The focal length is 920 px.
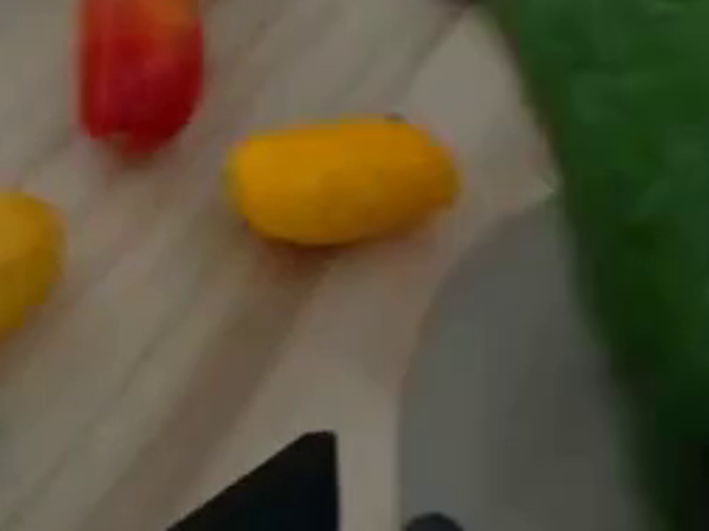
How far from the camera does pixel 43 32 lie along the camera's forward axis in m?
0.483

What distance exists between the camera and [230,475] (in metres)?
0.387

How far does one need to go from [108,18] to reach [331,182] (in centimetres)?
12.6

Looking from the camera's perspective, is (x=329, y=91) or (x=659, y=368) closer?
(x=659, y=368)

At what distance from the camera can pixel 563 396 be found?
445 millimetres

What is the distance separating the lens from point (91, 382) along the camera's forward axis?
1.292 feet

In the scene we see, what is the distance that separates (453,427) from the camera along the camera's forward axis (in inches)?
16.63

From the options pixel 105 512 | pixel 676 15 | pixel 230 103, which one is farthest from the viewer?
pixel 230 103

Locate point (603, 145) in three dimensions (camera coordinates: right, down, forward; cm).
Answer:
(3.1, -1.5, 11.3)

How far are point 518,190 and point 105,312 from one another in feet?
0.755

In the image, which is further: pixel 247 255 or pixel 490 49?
pixel 490 49

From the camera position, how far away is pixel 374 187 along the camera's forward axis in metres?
0.429

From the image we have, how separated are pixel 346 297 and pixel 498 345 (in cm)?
8.0

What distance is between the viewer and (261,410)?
405 millimetres

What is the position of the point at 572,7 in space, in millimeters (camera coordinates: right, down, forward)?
(26, -31, 110)

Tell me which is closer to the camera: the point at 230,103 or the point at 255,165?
the point at 255,165

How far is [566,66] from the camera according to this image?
112mm

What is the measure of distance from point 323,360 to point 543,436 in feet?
0.368

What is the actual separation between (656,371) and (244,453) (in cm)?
29.3

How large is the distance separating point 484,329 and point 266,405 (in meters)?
0.118

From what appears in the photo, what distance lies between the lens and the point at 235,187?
0.423 meters

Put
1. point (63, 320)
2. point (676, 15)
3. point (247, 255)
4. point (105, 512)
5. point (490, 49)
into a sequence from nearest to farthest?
point (676, 15)
point (105, 512)
point (63, 320)
point (247, 255)
point (490, 49)

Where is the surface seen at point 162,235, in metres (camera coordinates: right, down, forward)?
(-0.089, -0.013, 0.439)
